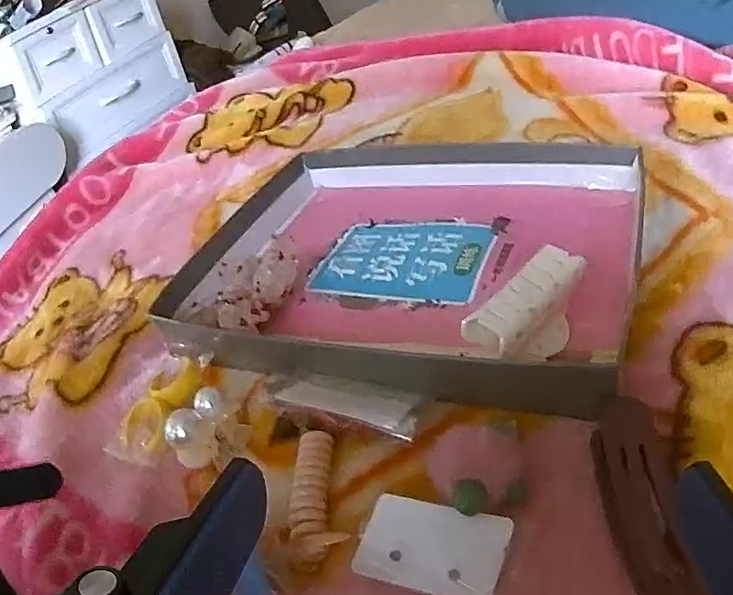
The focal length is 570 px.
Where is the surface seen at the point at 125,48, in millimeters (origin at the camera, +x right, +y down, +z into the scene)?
(-746, -732, 1455)

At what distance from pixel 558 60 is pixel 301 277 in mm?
383

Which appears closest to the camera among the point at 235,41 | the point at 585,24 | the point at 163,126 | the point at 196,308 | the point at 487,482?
the point at 487,482

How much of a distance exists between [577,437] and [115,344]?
347 millimetres

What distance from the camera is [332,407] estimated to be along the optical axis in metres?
0.28

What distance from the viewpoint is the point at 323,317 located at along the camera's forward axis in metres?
0.37

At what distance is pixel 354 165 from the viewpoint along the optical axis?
1.622ft

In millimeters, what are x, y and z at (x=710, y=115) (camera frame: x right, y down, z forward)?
(306, -173, 425)

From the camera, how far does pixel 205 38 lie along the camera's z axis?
2.17 m

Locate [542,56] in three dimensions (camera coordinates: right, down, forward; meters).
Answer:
(0.188, -0.274, 0.569)

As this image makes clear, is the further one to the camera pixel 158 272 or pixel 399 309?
pixel 158 272

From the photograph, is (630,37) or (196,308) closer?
(196,308)

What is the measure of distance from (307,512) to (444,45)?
656 mm

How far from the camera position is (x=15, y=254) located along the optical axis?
56.8 cm

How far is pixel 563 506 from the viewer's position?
220mm

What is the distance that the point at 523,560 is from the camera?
0.21 metres

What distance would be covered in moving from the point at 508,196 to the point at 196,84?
1559 millimetres

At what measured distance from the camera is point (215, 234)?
431 mm

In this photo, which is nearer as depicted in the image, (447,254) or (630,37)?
(447,254)

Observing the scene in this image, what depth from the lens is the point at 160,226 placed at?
1.839ft

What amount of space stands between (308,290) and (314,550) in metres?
0.20

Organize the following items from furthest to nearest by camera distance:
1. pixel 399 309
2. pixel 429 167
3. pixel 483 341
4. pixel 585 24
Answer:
pixel 585 24 → pixel 429 167 → pixel 399 309 → pixel 483 341

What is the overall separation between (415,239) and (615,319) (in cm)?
16.1
